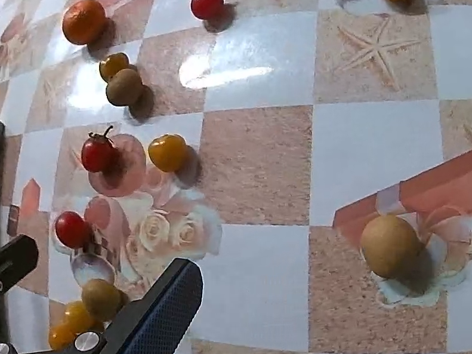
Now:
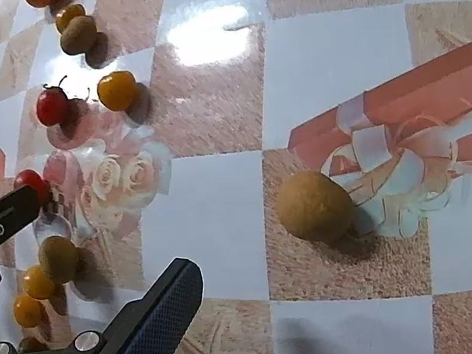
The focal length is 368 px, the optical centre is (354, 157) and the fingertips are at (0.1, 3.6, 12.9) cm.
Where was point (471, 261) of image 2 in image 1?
out of view
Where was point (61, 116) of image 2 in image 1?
[106, 165]
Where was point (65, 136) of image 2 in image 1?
[108, 183]
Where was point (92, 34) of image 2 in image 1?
[138, 88]
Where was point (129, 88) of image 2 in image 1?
[179, 152]
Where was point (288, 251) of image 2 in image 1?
[327, 312]
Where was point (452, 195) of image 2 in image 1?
[468, 273]
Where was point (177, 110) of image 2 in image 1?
[227, 179]
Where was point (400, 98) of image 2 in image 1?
[431, 189]
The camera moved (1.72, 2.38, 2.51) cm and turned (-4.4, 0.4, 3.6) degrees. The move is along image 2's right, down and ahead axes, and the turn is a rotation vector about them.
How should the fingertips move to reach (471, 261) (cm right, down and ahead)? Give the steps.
In image 1: out of view, so can't triangulate
Estimated depth ≈ 13.5 cm
Right of the camera ≈ 4.6 cm
Down from the camera ≈ 4.1 cm
Offset = (right, down, depth) − fingertips = (4.6, 4.1, 13.5) − (0.1, 3.6, 12.9) = (4.5, 0.5, 0.6) cm
Between the fingers? maybe
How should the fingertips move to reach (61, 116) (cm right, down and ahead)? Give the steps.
In image 1: (106, 165)
Lens distortion: too large to triangulate
Estimated depth ≈ 16.5 cm
Right of the camera ≈ -17.3 cm
Down from the camera ≈ -2.4 cm
Offset = (right, down, depth) − fingertips = (-17.3, -2.4, 16.5) − (0.1, 3.6, 12.9) = (-17.4, -6.0, 3.6) cm
Between the fingers? no
